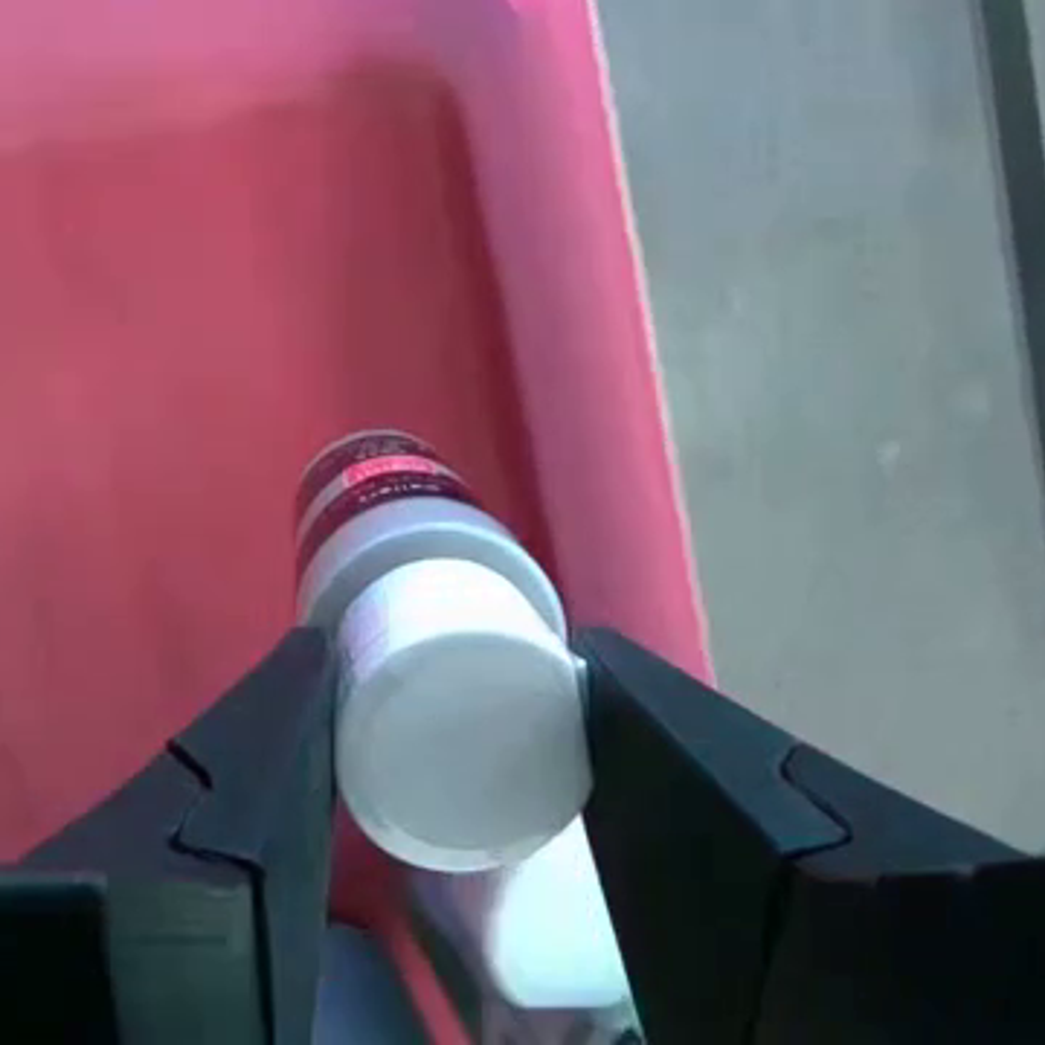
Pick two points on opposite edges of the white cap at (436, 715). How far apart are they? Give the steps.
Physical size ≈ 2.3 cm
Endpoints: (338, 715), (582, 715)
Size in pixels = 582 - 338 = 244 px
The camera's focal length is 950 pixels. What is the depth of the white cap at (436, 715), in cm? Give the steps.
Distance = focal length · physical size / size in pixels = 950 · 2.3 / 244 = 9.0 cm
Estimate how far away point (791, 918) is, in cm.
6.3
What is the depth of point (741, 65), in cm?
119.5
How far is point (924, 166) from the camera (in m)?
1.267
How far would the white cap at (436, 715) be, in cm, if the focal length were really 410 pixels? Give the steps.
Distance = focal length · physical size / size in pixels = 410 · 2.3 / 244 = 3.9 cm
